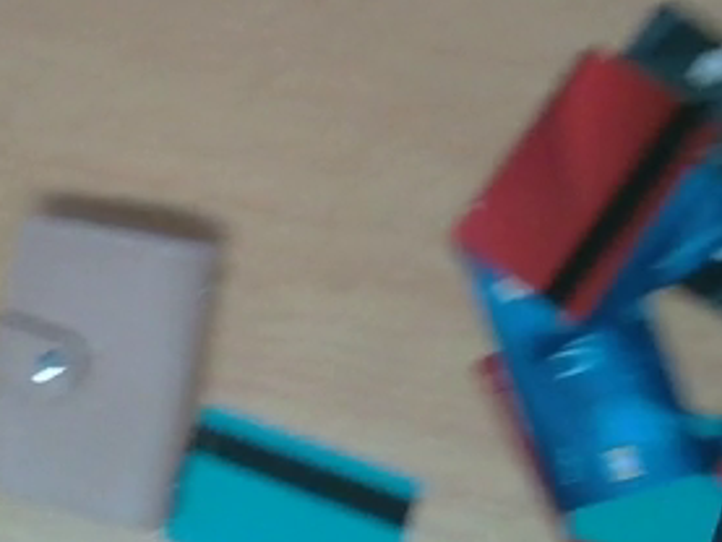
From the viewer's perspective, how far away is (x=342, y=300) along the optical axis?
38.1cm

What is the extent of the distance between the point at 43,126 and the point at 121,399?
0.113m

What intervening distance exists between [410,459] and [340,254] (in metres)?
0.077

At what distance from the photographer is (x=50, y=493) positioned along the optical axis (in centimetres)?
38.2

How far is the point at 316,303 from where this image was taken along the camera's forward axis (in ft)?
1.254

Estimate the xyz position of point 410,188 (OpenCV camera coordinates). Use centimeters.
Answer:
(1.7, -3.0, 37.9)

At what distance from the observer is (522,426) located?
1.224 feet

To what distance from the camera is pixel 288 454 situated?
1.255ft

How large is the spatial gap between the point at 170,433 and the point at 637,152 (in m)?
0.195

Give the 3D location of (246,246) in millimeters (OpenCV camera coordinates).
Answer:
(-44, -10, 385)

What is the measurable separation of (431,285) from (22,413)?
0.526 feet

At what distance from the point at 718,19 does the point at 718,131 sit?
40 millimetres

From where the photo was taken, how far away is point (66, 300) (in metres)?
0.377

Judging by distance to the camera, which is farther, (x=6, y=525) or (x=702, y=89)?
(x=6, y=525)

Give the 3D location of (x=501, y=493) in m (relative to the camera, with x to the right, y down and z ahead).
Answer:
(0.048, 0.077, 0.374)

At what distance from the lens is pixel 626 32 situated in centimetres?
37.1

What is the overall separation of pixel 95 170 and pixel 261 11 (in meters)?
0.090

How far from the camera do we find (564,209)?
370 mm

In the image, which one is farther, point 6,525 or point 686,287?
point 6,525

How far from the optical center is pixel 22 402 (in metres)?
0.380
